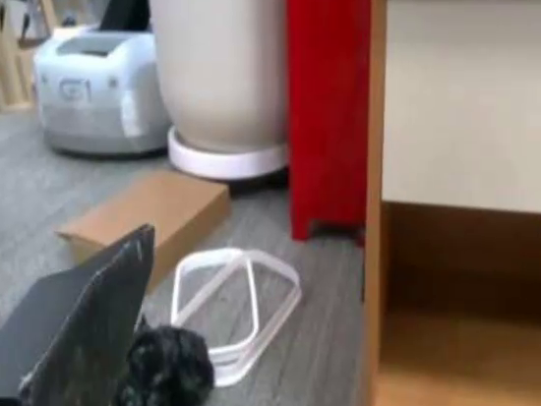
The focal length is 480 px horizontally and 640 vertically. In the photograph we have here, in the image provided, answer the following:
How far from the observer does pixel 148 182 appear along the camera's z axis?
3.564 ft

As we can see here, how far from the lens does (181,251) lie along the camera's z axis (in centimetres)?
92.9

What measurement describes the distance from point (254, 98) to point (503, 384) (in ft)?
2.157

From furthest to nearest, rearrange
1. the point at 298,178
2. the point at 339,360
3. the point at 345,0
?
the point at 298,178, the point at 345,0, the point at 339,360

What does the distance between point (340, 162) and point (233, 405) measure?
1.351 feet

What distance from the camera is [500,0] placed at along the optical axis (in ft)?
1.162

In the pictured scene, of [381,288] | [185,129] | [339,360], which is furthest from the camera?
[185,129]

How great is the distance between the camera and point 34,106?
1799 millimetres

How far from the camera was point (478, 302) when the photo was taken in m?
0.669

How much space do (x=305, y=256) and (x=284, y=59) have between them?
323 mm

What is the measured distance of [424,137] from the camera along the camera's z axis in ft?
1.325

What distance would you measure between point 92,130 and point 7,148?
34.7cm

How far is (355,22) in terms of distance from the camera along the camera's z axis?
2.687 ft

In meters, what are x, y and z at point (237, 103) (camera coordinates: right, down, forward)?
(-0.066, -0.155, 1.025)

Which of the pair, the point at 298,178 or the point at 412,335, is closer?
the point at 412,335

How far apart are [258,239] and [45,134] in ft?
2.474

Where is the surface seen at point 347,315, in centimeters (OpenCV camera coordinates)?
(12.8, 13.8, 77.5)

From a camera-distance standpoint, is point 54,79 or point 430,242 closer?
point 430,242

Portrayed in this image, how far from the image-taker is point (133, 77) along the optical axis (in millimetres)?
1275

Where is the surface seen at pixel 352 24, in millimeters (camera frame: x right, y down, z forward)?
(142, -228, 821)

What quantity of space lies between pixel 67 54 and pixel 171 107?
16.28 inches

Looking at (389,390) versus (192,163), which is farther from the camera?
(192,163)

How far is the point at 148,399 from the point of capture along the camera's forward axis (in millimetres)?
602
